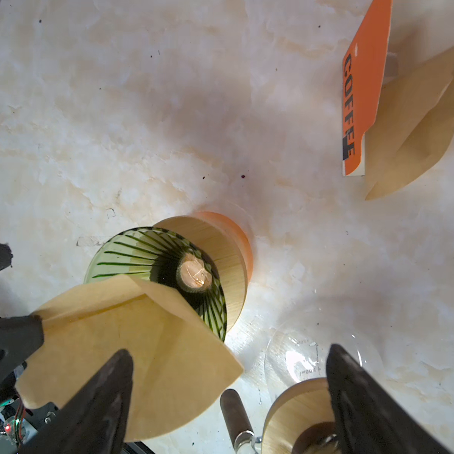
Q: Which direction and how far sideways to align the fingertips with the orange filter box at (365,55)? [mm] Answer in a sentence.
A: With respect to the gripper tips, the lateral displacement of the orange filter box at (365,55) is 109 mm to the right.
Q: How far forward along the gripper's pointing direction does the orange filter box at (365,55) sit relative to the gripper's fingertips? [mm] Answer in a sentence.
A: The axial distance from the jaws to the orange filter box at (365,55) is 164 mm.
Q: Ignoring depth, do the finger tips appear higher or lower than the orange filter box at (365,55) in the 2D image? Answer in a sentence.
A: The finger tips are lower in the 2D image.
